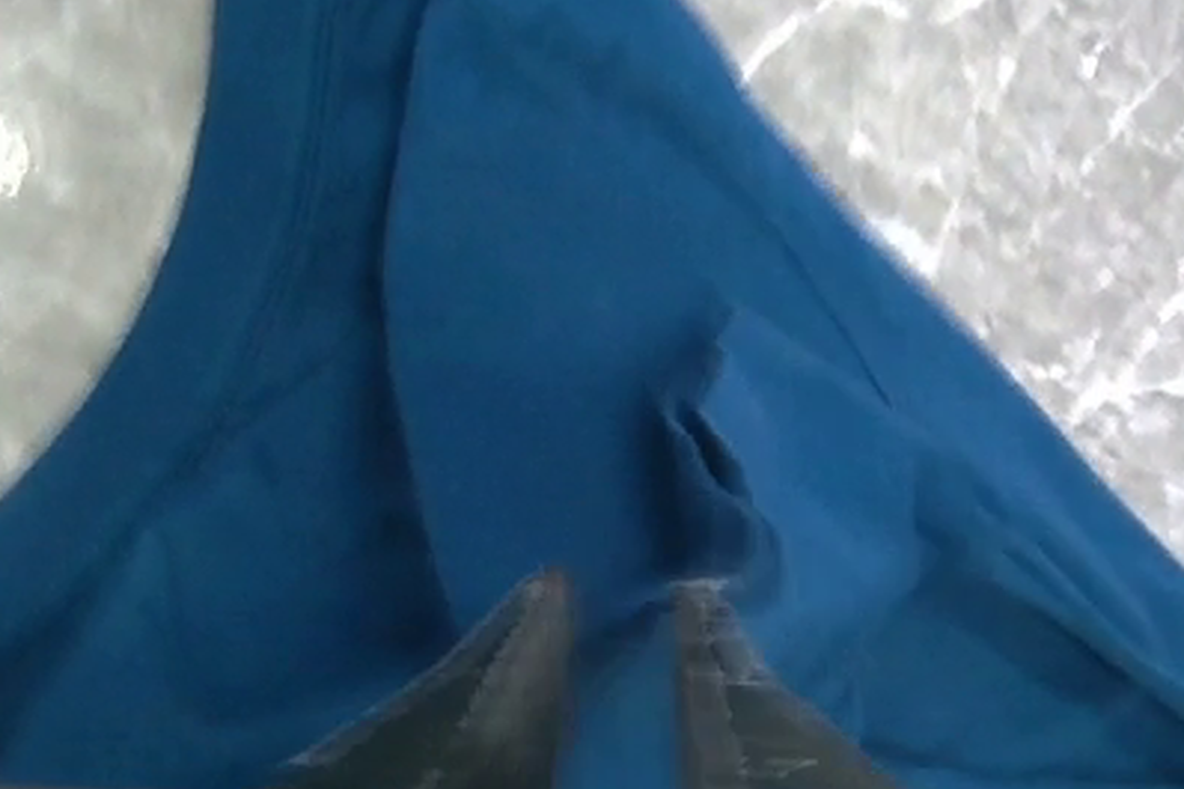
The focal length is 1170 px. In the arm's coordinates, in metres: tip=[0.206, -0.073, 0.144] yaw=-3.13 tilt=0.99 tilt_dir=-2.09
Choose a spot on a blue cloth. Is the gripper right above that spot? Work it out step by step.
Blue cloth: pixel (507, 308)
Going straight down, the gripper lands at: (269, 507)
Error right in the picture ≈ 0.056 m
Error up in the picture ≈ 0.045 m
Picture right, in the arm's axes = (cos(yaw), sin(yaw)) = (cos(-3.13), sin(-3.13)) = (-1.000, -0.012)
Picture up, in the arm's axes = (-sin(yaw), cos(yaw)) = (0.012, -1.000)
Move = error right × picture right + error up × picture up = 0.056 × (-1.000, -0.012) + 0.045 × (0.012, -1.000) = (-0.055, -0.046) m
Target = tip + move = (0.206, -0.073) + (-0.055, -0.046) = (0.151, -0.119) m
Distance to move = √((-0.055)² + (-0.046)²) = 0.072 m
Lined up (within 0.02 m)? 0.072 ≥ 0.02, so no
